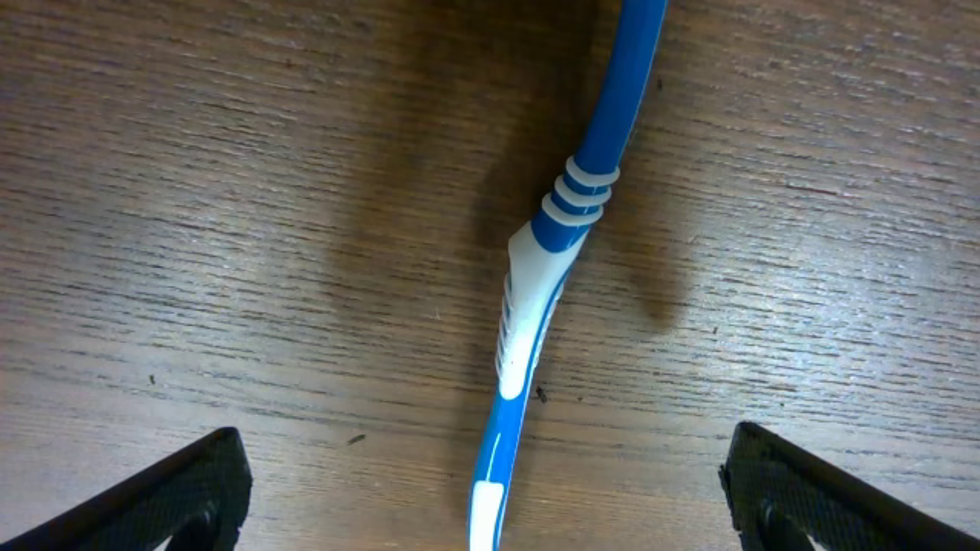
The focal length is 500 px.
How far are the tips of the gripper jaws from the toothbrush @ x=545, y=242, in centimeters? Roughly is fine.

Around 4cm to the toothbrush @ x=545, y=242.

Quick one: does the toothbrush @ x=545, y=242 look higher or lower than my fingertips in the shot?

In the shot, the toothbrush @ x=545, y=242 appears higher than the fingertips.

